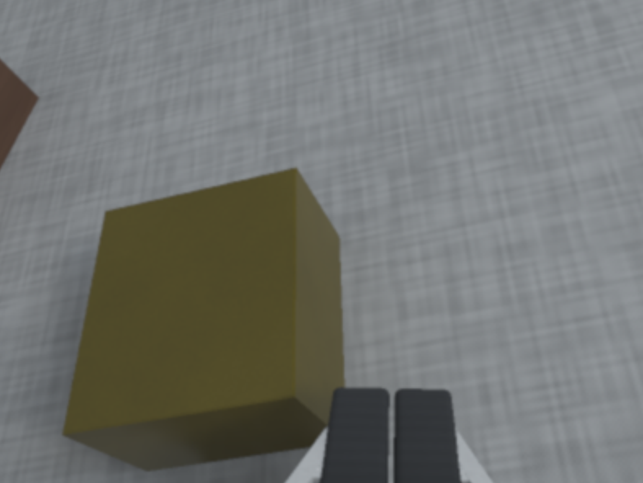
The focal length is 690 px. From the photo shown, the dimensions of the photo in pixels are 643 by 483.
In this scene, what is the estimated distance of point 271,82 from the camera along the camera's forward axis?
0.231m

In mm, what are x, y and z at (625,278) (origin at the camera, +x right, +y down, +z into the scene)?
(71, 9, 155)

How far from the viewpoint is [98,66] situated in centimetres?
26.8

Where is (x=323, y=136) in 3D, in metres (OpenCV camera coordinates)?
(0.001, -0.032, 0.210)

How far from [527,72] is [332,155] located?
62 millimetres

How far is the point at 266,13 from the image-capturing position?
25.1 centimetres

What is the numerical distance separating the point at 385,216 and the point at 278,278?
0.163 feet

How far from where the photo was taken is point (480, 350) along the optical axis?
0.520 ft

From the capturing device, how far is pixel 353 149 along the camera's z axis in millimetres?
204

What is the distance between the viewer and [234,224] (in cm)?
16.0

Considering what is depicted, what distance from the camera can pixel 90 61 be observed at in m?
0.271

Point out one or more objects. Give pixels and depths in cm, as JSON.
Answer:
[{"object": "block", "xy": [211, 327], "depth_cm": 14.7}]

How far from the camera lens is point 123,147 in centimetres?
23.8
